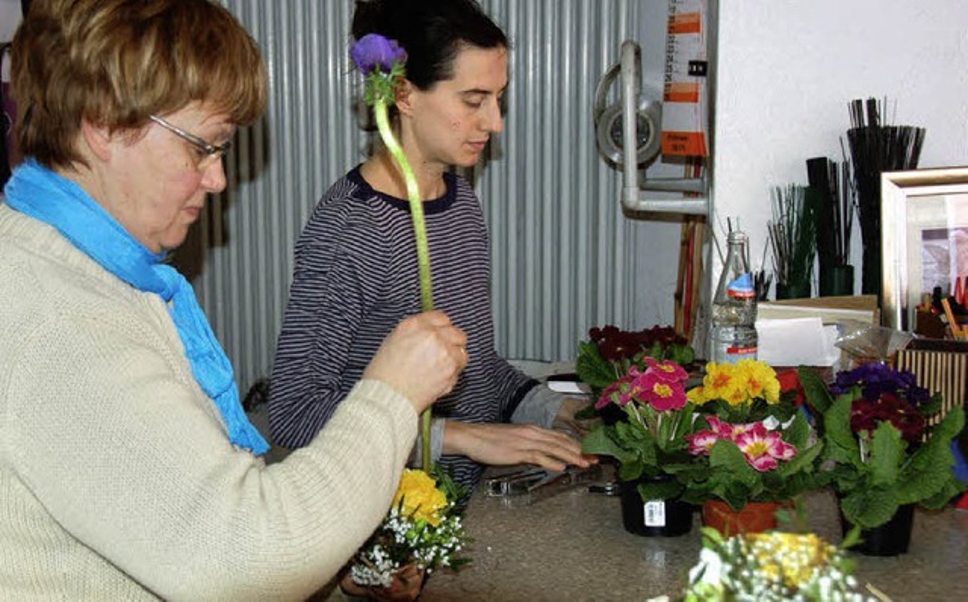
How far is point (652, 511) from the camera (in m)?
1.533
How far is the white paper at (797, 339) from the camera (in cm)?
198.3
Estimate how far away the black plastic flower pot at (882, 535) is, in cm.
147.1
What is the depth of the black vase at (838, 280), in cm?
212.1
